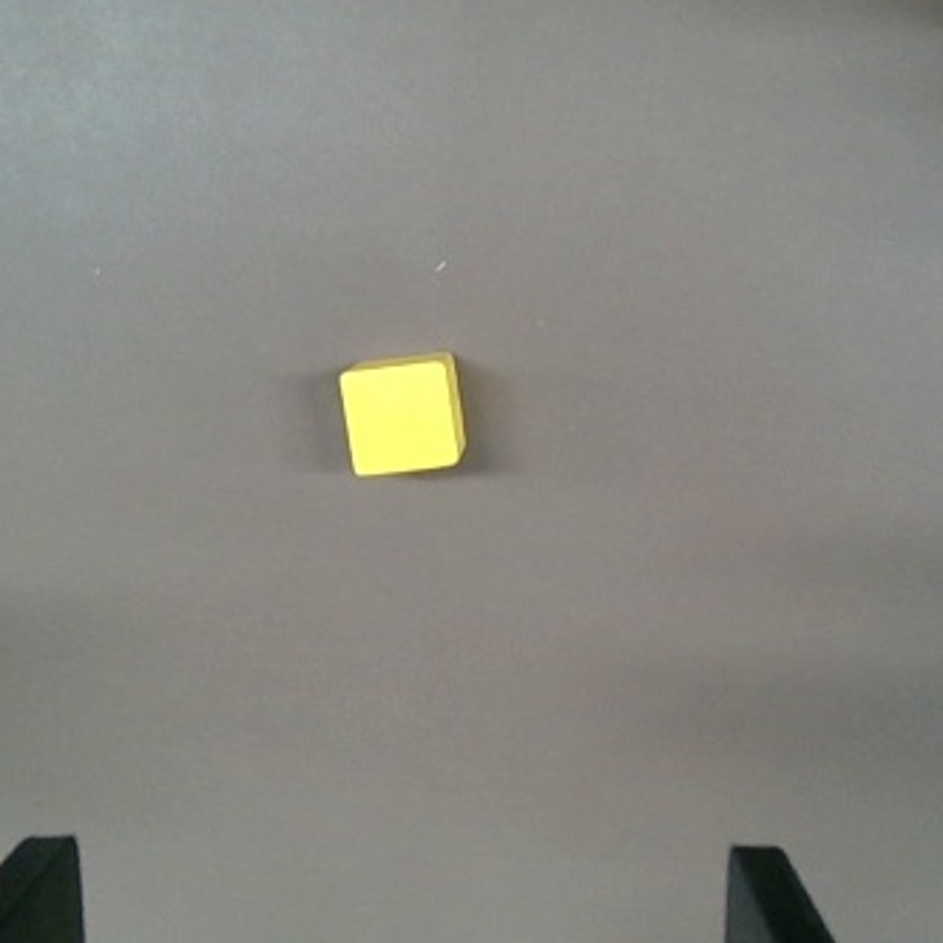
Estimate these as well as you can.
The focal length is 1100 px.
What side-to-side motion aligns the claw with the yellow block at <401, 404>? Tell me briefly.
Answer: Approximately 2.5 cm to the left.
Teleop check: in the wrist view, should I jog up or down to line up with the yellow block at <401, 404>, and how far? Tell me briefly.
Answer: Looks like 5.1 cm up.
